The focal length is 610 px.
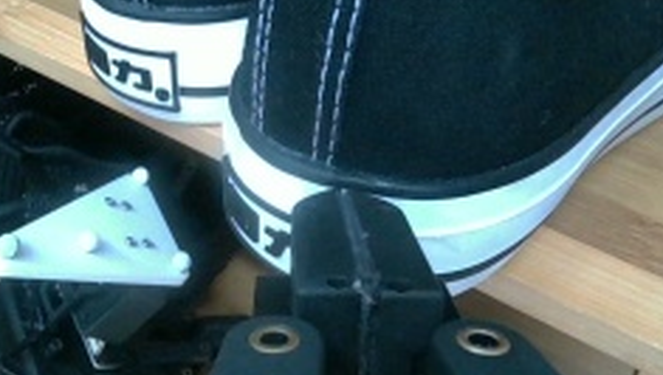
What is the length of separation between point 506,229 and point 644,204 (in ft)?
0.199

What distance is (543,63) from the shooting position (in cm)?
12.8

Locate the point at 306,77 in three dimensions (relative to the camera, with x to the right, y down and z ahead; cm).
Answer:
(-0.5, -2.2, 12.2)

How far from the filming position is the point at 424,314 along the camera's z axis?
81 millimetres

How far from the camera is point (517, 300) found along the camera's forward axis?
145 millimetres

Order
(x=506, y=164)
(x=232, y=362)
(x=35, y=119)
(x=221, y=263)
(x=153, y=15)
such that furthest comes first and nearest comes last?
(x=221, y=263), (x=35, y=119), (x=153, y=15), (x=506, y=164), (x=232, y=362)

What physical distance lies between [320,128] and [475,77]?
34mm

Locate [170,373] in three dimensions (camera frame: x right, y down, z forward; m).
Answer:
(-0.068, 0.078, 0.248)

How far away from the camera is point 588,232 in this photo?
158 millimetres

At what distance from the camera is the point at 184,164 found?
0.298 m

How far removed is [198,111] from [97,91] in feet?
0.145

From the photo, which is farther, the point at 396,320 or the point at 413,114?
the point at 413,114

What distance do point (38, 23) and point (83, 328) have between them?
0.105 m

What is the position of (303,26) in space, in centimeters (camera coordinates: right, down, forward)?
(-0.6, -3.0, 11.8)

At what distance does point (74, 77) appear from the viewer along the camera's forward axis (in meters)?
0.186

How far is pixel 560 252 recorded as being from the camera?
0.148 metres

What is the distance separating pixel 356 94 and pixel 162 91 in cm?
5.9

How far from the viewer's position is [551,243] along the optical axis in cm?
15.0

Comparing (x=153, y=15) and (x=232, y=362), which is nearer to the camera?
(x=232, y=362)

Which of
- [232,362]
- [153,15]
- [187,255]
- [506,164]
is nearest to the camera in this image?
[232,362]

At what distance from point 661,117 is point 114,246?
173 mm

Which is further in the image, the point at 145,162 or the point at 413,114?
the point at 145,162

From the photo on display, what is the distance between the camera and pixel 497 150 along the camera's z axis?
0.391ft
